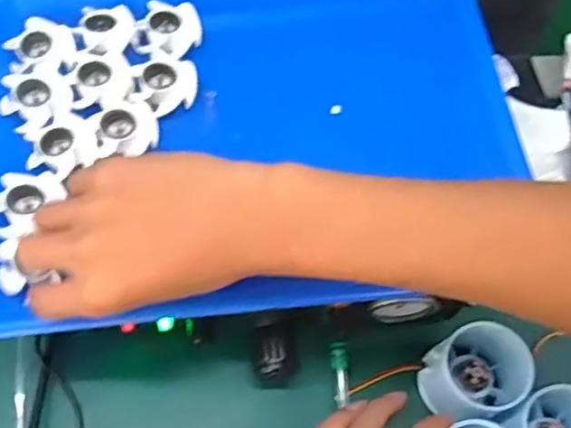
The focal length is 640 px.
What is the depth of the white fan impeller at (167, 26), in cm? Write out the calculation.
Opposite edges: (135, 32), (202, 32)
True size ≈ 4.6 cm
Apparent size = 202 - 135 = 67 px
Distance from the camera = focal length · true size / apparent size = 640 · 4.6 / 67 = 43.9 cm
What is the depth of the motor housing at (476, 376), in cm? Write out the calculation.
Opposite edges: (416, 375), (536, 375)
True size ≈ 7.4 cm
Apparent size = 536 - 416 = 120 px
Distance from the camera = focal length · true size / apparent size = 640 · 7.4 / 120 = 39.5 cm
